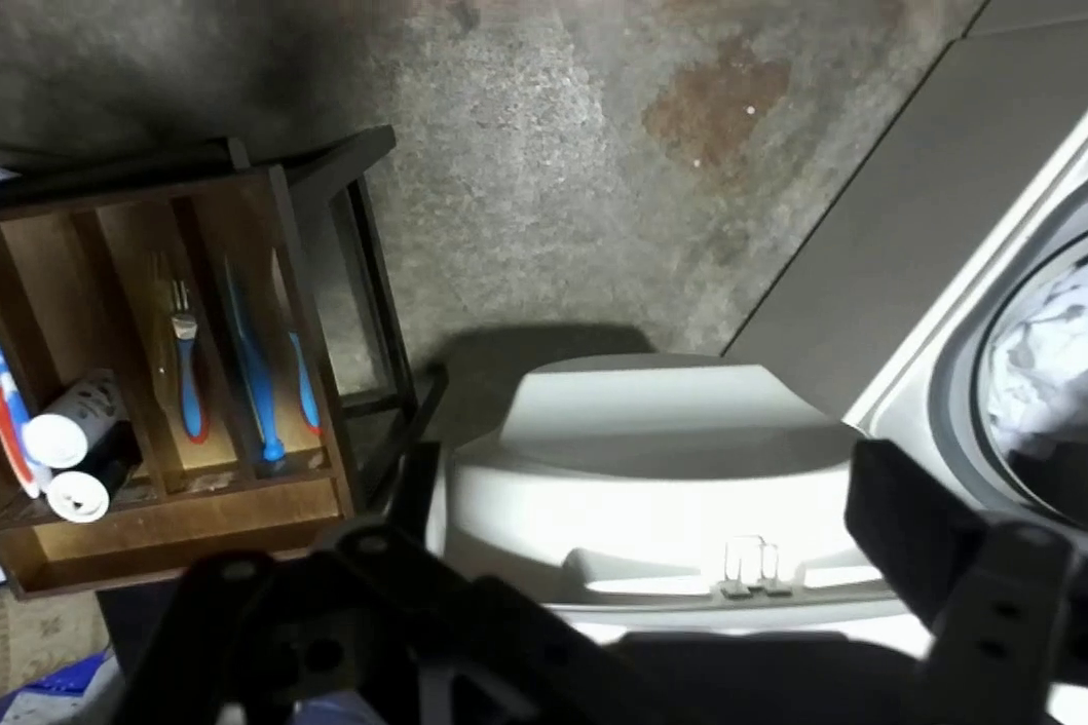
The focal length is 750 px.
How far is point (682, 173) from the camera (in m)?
1.269
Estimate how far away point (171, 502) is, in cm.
59.4
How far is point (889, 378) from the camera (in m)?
0.981
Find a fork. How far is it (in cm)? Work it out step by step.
Position in the image: (181, 319)
Endpoints: (179, 281), (198, 443)
Apparent size = sqrt((198 - 179)^2 + (443 - 281)^2) = 163 px
Physical size ≈ 12.9 cm
Distance = focal length * physical size / apparent size = 750 * 12.9 / 163 = 59.4 cm
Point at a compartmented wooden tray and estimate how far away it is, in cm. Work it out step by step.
Position in the image: (53, 263)
Endpoints: (74, 200), (137, 580)
Apparent size = sqrt((137 - 74)^2 + (580 - 200)^2) = 385 px
Physical size ≈ 29.3 cm
Distance = focal length * physical size / apparent size = 750 * 29.3 / 385 = 57.1 cm
